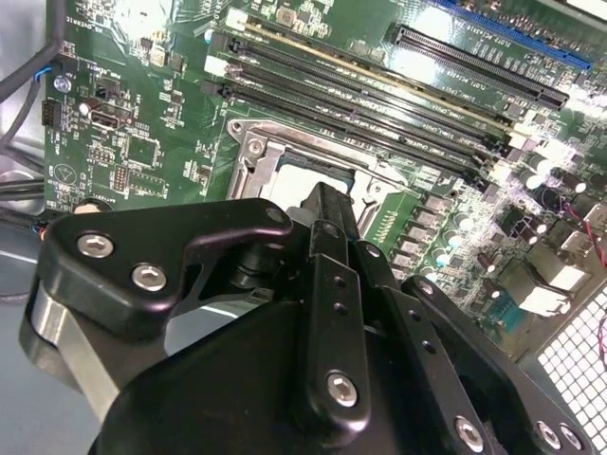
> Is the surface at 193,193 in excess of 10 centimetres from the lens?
yes
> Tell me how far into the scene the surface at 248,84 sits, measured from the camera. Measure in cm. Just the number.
18.5
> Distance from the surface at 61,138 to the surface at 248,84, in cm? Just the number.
10.8
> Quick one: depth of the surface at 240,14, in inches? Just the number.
6.2
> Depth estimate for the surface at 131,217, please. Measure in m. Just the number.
0.082
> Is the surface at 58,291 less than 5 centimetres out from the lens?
no
